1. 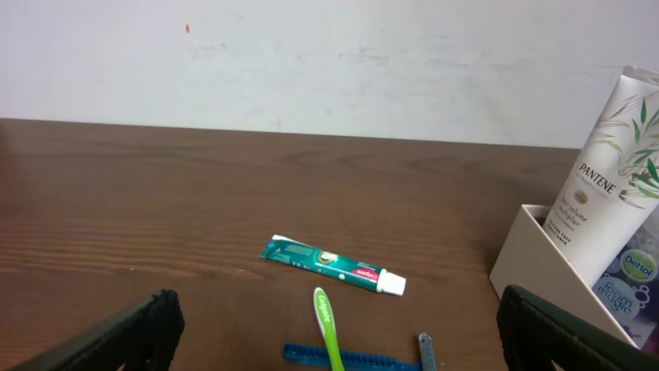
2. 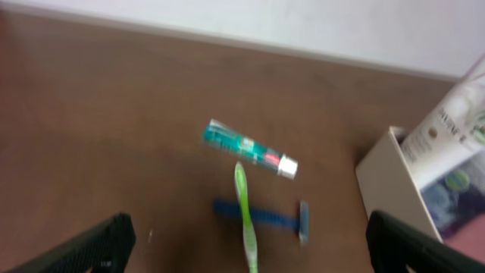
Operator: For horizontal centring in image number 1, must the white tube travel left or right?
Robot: left
